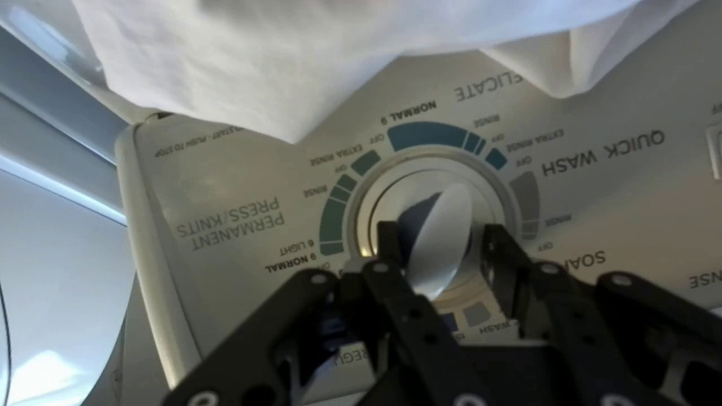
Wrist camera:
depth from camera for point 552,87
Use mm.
About 153 millimeters.
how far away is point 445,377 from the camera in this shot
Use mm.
Depth: 75 millimeters.
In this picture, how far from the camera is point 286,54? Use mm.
124 millimeters or so.
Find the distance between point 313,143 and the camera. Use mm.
Somewhere near 171 millimeters.
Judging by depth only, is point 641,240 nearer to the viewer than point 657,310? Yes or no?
No.
